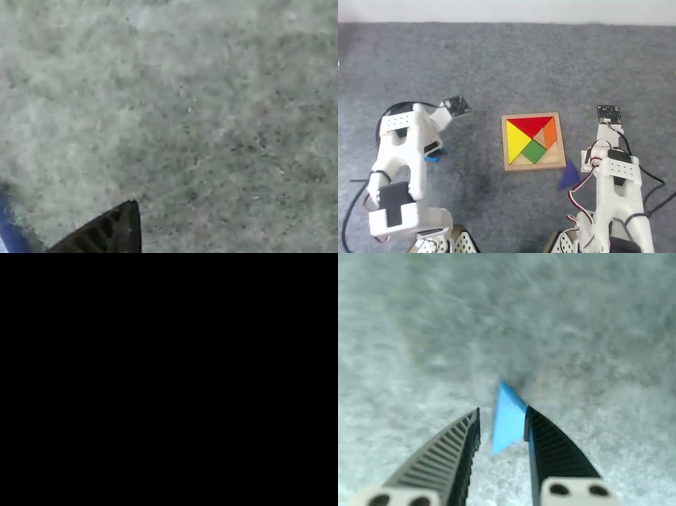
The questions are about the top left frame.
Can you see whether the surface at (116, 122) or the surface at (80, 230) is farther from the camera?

surface at (116, 122)

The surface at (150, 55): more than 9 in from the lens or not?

Nope.

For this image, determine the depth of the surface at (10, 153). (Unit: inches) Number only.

5.2

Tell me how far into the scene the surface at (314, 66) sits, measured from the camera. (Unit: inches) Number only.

5.1

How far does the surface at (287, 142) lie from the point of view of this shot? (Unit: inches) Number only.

5.2

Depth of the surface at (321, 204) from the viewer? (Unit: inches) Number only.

5.3

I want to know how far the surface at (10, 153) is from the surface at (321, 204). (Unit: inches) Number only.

3.4

